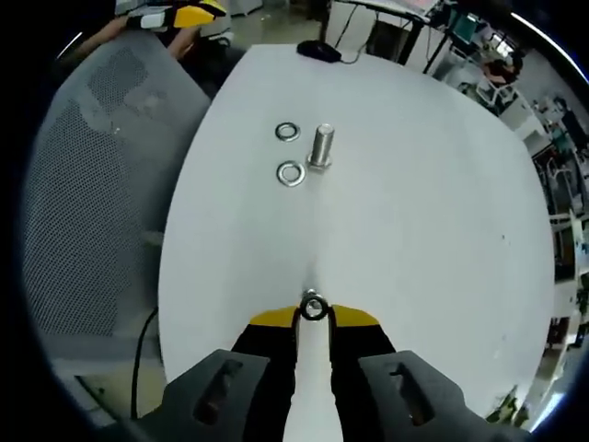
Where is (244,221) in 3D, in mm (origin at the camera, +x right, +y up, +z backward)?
(-74, -1, -224)

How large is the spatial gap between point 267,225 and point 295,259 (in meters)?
0.052

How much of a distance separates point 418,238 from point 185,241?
0.305 metres

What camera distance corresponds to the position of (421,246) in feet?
0.754

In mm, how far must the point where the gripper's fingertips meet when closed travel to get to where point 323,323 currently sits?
92

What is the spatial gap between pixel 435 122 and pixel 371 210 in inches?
11.17

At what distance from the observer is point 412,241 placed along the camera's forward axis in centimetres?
23.1

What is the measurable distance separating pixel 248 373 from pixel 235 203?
0.206 m

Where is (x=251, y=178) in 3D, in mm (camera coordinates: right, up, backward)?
(-71, 55, -240)

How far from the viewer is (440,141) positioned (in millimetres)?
292

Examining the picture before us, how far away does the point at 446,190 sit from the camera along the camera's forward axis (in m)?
0.260

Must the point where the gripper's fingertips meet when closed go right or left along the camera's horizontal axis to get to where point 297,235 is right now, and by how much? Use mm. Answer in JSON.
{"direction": "left", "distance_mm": 22}

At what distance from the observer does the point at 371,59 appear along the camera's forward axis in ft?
1.193

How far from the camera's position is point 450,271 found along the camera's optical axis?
223 mm

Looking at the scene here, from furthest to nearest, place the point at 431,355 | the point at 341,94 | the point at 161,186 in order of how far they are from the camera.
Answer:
the point at 341,94 > the point at 161,186 > the point at 431,355

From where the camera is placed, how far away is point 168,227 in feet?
0.700

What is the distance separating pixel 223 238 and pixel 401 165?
26.9 cm

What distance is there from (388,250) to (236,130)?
10.83 inches

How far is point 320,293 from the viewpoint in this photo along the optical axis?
0.207 m

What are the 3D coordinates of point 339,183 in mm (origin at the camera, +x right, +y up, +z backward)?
(41, 47, -245)

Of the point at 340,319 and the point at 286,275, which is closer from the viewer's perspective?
the point at 340,319

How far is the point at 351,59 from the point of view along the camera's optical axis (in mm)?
351

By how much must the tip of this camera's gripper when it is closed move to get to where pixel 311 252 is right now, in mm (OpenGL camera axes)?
(-6, 19, -91)

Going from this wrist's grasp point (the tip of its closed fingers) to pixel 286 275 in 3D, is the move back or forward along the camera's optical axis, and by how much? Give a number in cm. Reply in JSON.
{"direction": "forward", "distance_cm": 8.2}

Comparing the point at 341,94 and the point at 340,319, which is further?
the point at 341,94

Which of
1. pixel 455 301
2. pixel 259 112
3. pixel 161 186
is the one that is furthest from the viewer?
pixel 259 112
